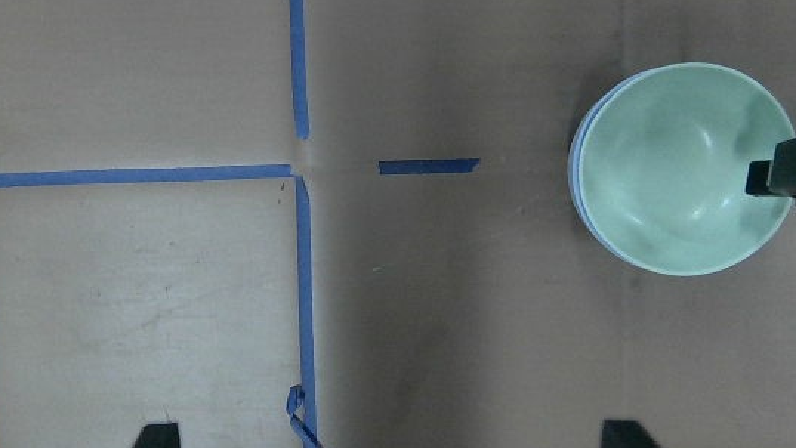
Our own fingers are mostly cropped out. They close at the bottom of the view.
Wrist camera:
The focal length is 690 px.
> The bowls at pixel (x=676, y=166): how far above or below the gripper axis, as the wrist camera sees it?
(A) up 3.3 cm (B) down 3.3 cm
A
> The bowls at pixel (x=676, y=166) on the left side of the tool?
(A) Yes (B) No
B
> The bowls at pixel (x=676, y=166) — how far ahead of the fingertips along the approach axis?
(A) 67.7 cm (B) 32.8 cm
B
